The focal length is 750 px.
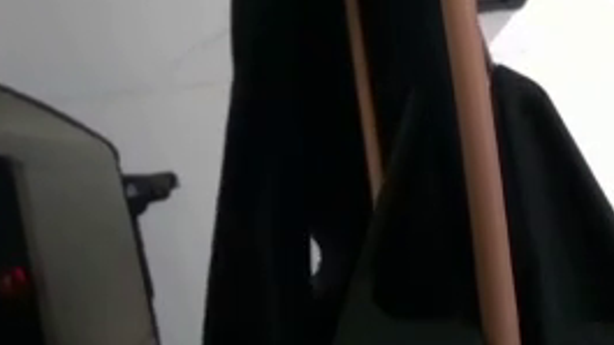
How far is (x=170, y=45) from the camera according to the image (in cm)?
113.6

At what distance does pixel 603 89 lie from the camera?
124.2 centimetres

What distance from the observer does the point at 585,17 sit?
1282mm

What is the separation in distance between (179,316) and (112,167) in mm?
278

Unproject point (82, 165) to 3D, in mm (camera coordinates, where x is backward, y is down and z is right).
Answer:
(-838, -10, -234)

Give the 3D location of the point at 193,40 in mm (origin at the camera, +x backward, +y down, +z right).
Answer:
(-1147, -200, -166)

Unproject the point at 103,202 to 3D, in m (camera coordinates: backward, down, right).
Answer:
(-0.830, 0.029, -0.210)

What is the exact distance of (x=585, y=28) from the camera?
1.273m

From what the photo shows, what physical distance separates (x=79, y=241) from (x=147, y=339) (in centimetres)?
12.2

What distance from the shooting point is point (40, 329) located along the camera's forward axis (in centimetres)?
79.5

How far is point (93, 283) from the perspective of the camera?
0.810 metres

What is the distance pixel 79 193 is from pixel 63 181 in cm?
2.1

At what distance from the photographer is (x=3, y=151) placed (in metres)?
0.832

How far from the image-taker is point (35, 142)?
83.9 cm

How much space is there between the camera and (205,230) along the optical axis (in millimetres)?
1071
